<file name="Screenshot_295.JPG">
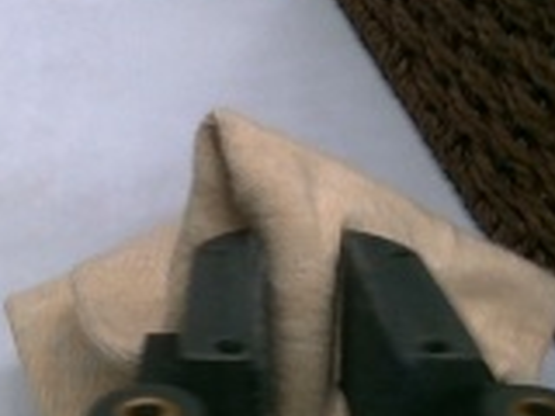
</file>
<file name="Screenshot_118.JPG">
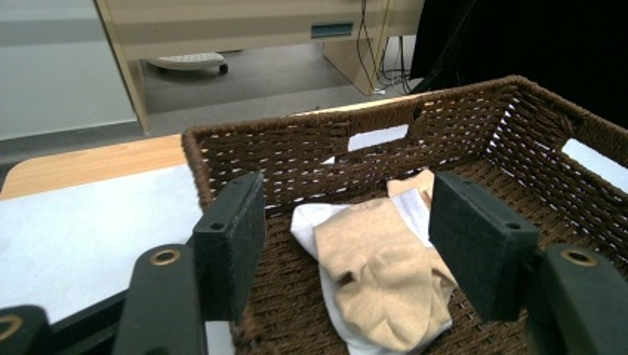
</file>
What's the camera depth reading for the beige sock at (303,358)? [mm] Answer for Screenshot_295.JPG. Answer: roughly 100mm
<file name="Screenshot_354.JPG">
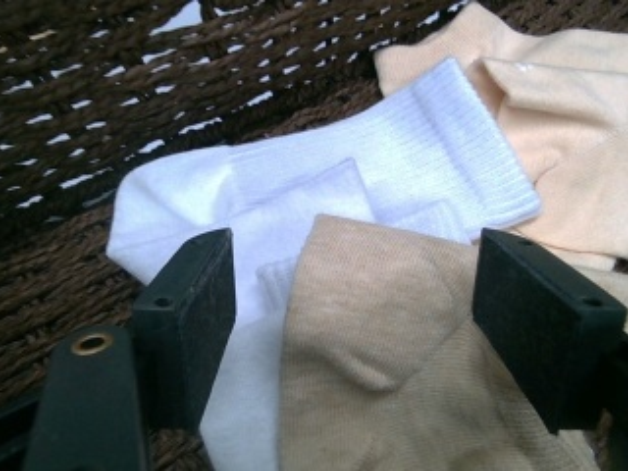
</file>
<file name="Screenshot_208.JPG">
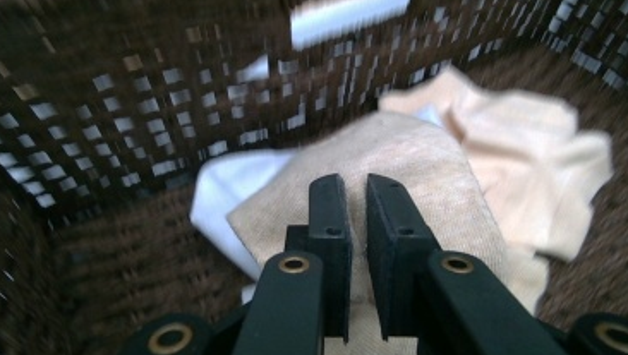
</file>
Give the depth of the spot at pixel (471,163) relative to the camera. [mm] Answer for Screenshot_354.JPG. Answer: roughly 156mm
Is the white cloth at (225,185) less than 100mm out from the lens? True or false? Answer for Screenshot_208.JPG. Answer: false
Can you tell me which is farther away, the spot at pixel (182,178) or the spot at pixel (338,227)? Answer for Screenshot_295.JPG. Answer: the spot at pixel (182,178)
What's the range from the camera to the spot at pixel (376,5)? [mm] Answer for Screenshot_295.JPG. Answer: roughly 246mm
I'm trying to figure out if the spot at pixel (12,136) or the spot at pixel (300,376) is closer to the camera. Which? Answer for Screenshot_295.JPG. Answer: the spot at pixel (300,376)
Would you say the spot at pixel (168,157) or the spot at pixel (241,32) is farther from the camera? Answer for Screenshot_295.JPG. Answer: the spot at pixel (241,32)
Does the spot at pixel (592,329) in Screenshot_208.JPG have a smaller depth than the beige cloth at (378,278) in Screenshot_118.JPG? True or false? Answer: true
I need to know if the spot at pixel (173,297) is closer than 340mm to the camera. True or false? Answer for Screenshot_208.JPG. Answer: true
